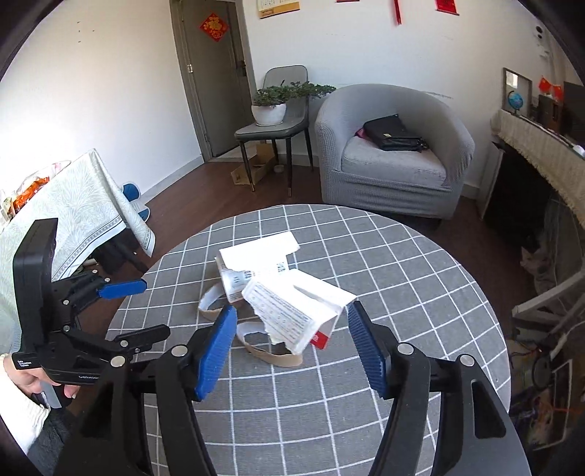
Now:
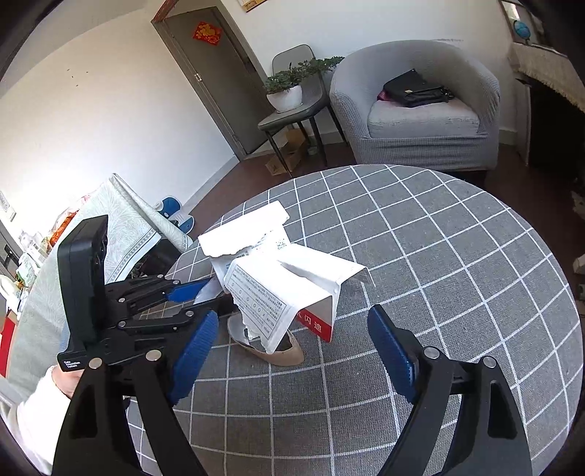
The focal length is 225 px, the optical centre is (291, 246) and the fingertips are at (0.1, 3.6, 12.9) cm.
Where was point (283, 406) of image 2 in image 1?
[287, 399]
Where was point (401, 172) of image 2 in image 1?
[378, 221]
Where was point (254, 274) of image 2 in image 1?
[275, 292]
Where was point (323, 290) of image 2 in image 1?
[331, 311]
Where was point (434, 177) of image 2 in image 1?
[404, 231]
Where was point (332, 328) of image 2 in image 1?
[329, 338]
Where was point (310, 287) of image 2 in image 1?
[322, 307]
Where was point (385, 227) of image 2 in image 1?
[364, 266]
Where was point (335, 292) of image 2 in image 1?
[337, 312]
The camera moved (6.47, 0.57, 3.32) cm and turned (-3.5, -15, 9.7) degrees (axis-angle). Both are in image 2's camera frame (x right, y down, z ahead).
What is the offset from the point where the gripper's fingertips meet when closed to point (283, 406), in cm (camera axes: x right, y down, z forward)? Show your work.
In image 1: (287, 399)
Lens distortion: significant, but it mostly cancels in the depth
With the camera's turn undone = (287, 399) rotated by (3.5, 15, -9.7) degrees = (371, 379)
Disparity in x = 371 - 283 = 88 px
Pixels from centre = 371 - 291 = 80 px
Depth = (focal length · move right - pixels from centre · move ahead) / disparity = (225 · 6.47 - 80 · 3.32) / 88 = (1455.75 - 265.6) / 88 = 1190.15 / 88 = 13.5 cm
Right of the camera ≈ -0.6 cm
Down from the camera ≈ 11.7 cm
Offset = (right, down, depth) - fingertips = (-0.6, 11.7, 13.5) - (0.1, 3.6, 12.9) = (-0.7, 8.1, 0.6) cm
Between the fingers? no
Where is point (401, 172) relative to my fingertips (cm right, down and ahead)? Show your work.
In image 1: (378, 221)
Lens distortion: too large to triangulate
Depth ≈ 23.3 cm
Right of the camera ≈ 12.9 cm
Down from the camera ≈ -8.8 cm
Offset = (right, down, depth) - fingertips = (12.9, -8.8, 23.3) - (0.1, 3.6, 12.9) = (12.8, -12.4, 10.4) cm
Between the fingers? no
